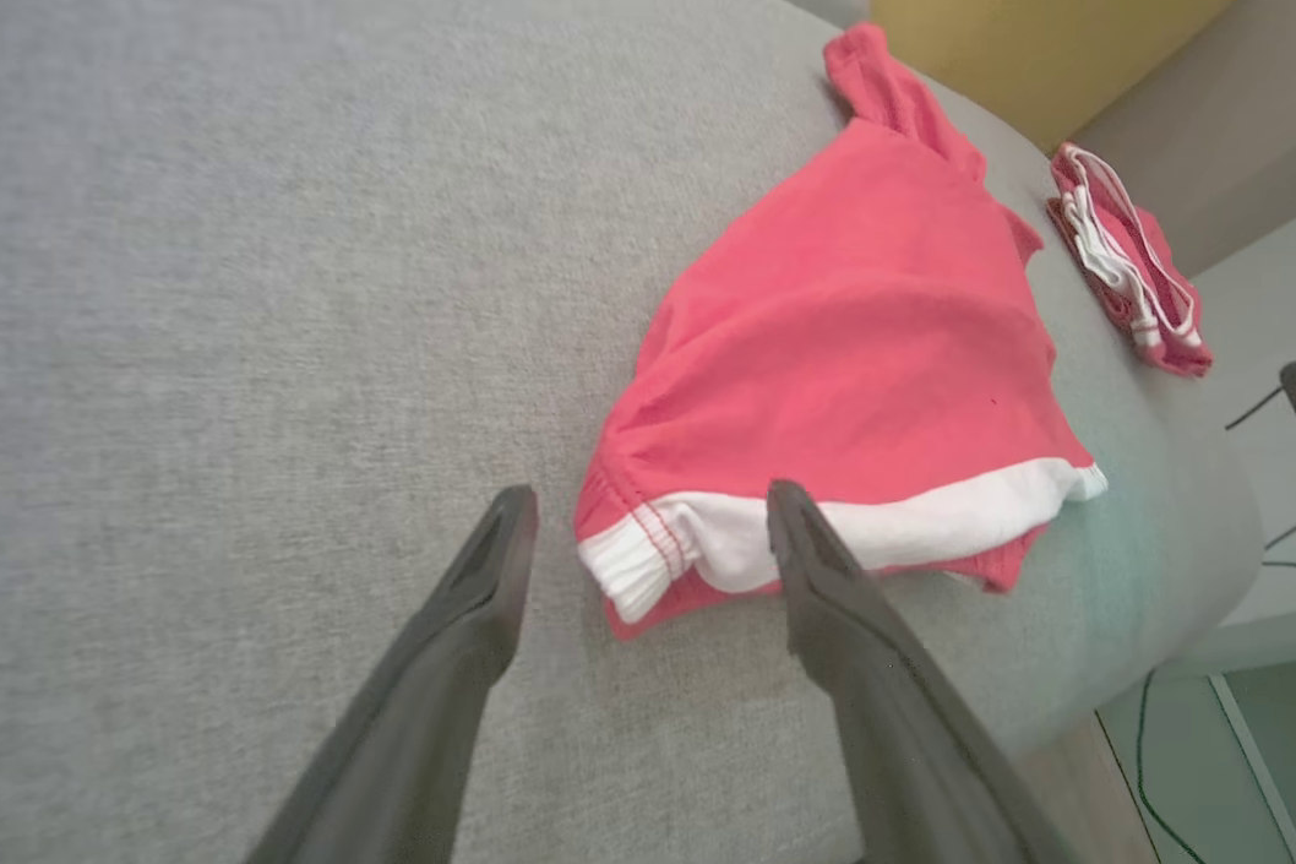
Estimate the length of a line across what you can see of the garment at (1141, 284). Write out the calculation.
True size ≈ 18.8 cm
Opposite edges: (1062, 146), (1194, 377)
Size in pixels = sqrt((1194 - 1062)^2 + (377 - 146)^2) = 266 px
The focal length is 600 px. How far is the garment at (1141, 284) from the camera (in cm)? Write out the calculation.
Distance = focal length * true size / size in pixels = 600 * 18.8 / 266 = 42.4 cm
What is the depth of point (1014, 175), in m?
0.454
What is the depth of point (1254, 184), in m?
0.694
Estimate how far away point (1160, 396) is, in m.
0.426
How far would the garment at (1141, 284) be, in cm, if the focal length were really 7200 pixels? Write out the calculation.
Distance = focal length * true size / size in pixels = 7200 * 18.8 / 266 = 508.9 cm
